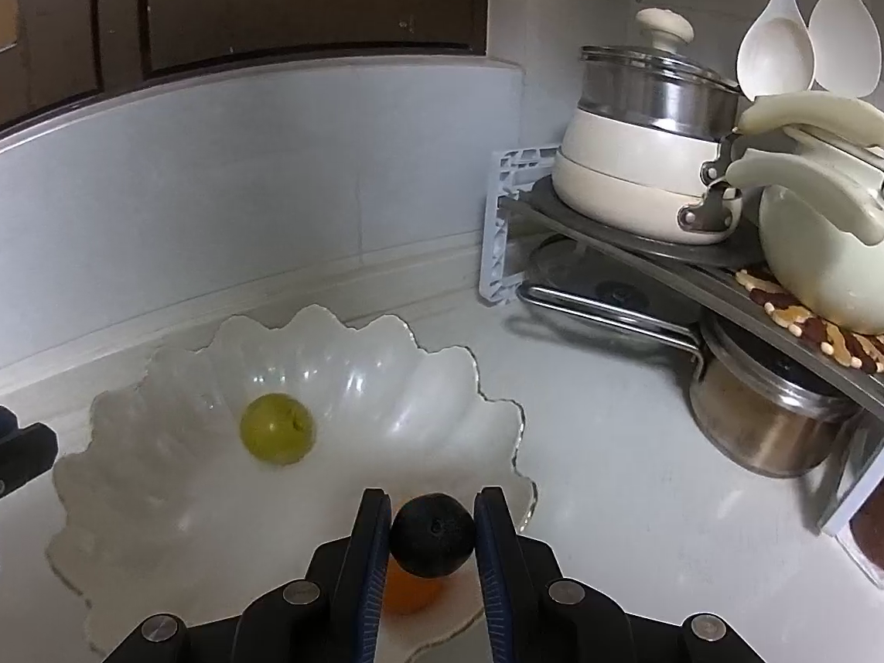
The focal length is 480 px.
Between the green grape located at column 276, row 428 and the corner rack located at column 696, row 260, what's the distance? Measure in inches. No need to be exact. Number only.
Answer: 12
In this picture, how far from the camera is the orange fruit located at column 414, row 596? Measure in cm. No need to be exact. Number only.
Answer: 22
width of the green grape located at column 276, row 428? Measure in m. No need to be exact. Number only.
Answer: 0.05
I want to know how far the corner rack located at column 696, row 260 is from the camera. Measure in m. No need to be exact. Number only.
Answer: 0.31
